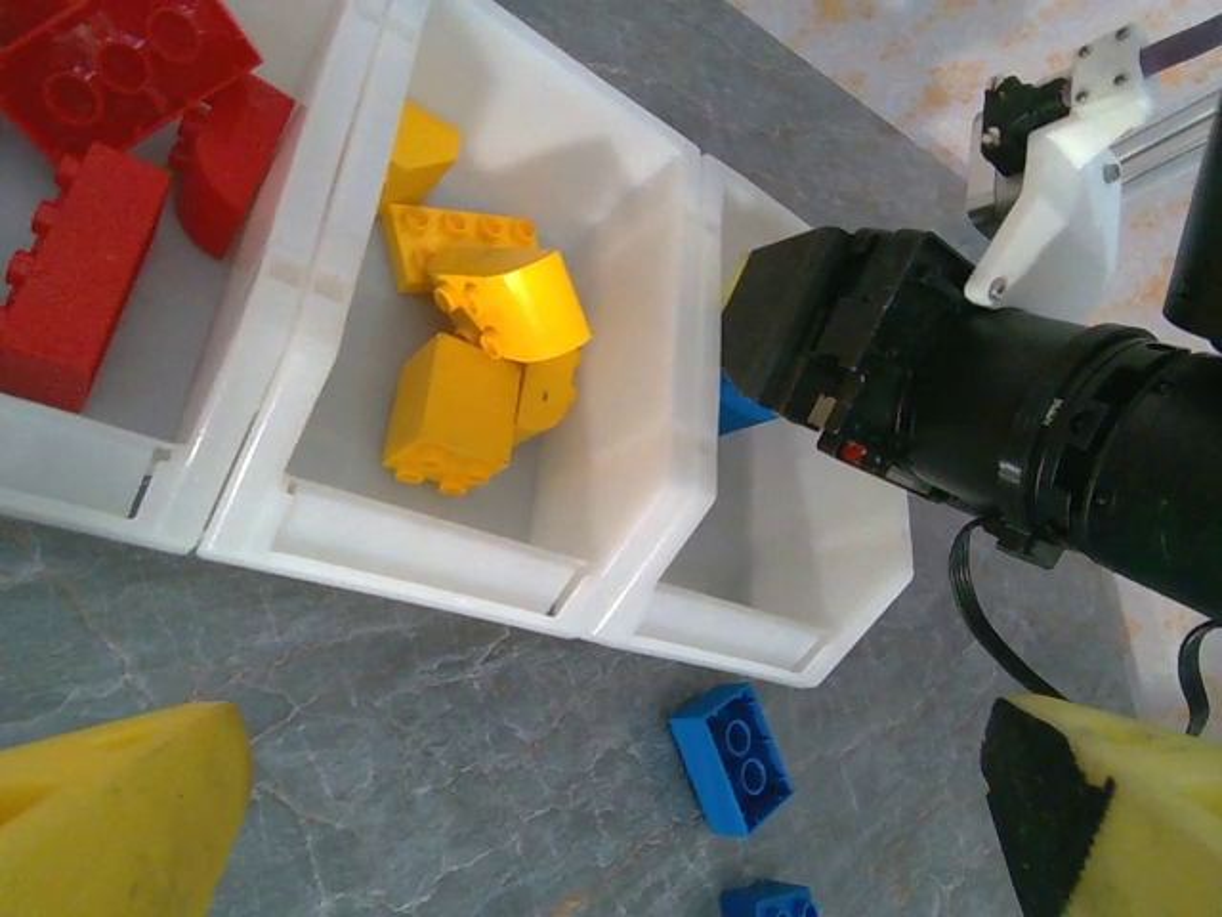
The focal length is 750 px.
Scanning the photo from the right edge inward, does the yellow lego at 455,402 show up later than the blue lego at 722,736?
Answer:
Yes
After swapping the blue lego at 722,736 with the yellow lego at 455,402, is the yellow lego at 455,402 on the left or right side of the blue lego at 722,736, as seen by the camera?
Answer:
Right
